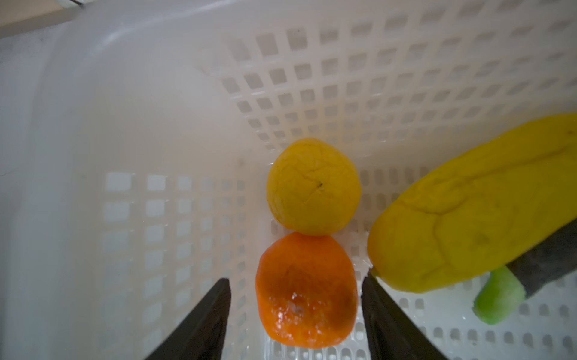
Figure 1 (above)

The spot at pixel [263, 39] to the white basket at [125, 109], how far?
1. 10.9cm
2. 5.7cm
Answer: 2
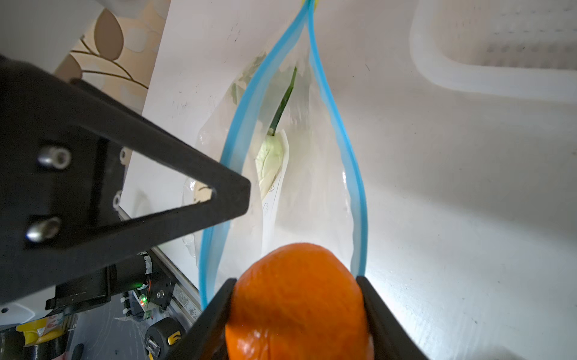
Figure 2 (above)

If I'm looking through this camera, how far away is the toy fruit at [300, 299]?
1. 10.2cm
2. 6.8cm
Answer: 2
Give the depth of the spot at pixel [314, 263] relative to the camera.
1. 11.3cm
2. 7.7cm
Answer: 2
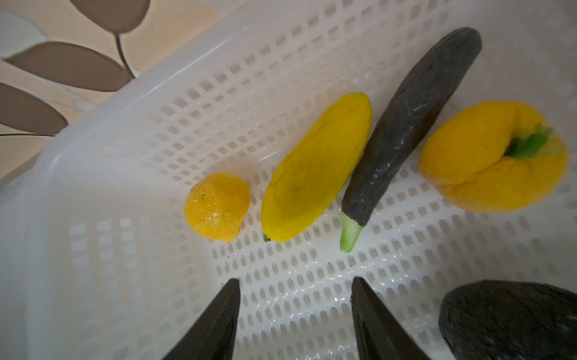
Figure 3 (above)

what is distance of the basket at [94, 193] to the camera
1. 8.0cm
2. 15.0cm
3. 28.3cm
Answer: 2
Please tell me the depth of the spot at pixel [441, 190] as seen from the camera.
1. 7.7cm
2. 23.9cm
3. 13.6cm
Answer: 3
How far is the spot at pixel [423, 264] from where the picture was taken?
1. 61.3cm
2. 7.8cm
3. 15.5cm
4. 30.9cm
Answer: 3
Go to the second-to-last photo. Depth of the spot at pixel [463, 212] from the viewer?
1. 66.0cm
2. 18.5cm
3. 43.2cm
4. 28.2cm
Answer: 2
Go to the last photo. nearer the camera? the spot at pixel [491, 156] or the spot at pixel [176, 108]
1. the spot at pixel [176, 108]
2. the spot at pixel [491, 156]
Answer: 2
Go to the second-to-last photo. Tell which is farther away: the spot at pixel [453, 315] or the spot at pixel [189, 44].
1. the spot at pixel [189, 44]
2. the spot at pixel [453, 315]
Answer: 1
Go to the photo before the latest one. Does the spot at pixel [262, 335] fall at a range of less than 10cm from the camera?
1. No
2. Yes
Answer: 2
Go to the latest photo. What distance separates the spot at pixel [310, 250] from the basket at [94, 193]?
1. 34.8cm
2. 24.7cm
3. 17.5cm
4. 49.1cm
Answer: 3
